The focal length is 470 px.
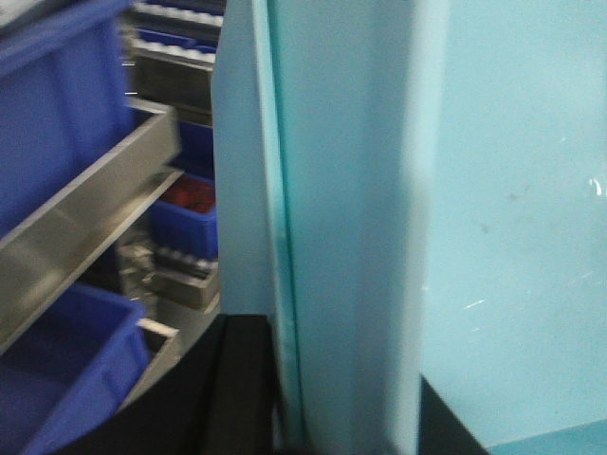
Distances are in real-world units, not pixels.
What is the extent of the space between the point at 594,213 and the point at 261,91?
177 mm

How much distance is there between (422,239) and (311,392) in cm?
4.5

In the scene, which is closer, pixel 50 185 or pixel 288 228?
pixel 288 228

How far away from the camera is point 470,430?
0.669 feet

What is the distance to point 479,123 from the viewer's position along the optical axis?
0.177m

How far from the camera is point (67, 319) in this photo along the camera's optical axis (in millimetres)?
883

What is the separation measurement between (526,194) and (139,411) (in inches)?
6.78

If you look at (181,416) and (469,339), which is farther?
(469,339)

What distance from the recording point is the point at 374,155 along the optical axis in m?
0.071

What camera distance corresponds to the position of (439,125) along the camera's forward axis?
17.0 centimetres

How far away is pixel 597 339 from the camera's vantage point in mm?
221

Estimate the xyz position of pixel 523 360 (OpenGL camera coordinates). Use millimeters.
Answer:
(101, -67, -207)

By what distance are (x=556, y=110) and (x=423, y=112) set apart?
0.160m

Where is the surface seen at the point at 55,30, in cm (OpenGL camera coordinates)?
(-20.3, 15.2, -40.6)

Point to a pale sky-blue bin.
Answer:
(512,190)

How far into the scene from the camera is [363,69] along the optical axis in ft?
0.245

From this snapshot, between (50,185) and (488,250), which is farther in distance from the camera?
(50,185)

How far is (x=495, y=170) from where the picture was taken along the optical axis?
0.184 m
